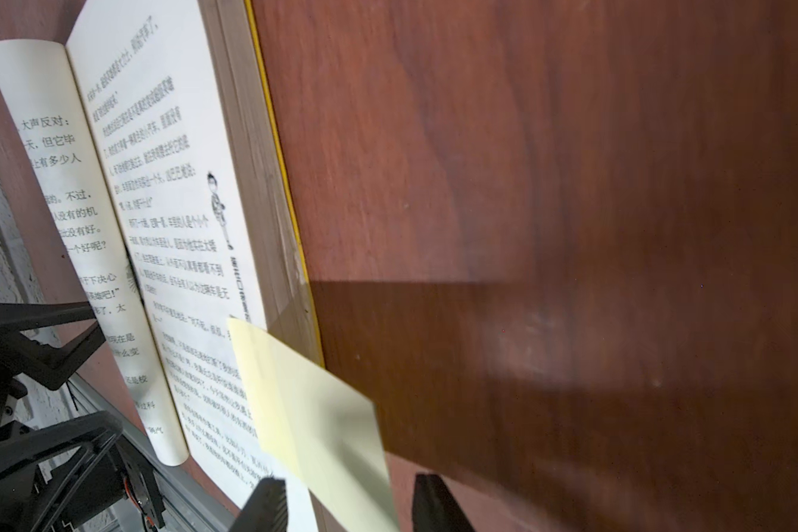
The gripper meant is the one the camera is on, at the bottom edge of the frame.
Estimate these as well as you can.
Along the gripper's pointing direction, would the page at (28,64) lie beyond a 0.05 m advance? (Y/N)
Y.
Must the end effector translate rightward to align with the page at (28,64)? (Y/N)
N.
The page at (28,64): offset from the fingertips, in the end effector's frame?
Left: 0.143 m, up: 0.086 m and forward: 0.130 m.
